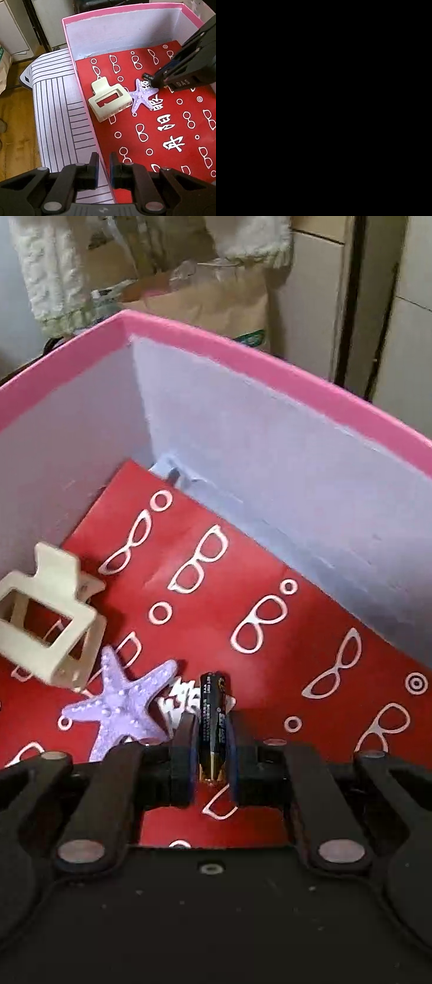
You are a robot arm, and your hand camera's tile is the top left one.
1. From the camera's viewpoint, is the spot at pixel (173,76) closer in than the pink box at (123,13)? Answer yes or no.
Yes.
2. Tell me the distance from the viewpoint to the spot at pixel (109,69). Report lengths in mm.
About 287 mm from the camera.
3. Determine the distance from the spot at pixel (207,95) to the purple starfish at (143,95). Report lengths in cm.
~10.9 cm
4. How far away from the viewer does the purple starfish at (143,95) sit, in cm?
Estimated at 26.4 cm.
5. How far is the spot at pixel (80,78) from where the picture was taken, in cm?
27.6 cm from the camera.
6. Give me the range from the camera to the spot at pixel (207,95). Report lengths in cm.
25.2 cm, roughly.
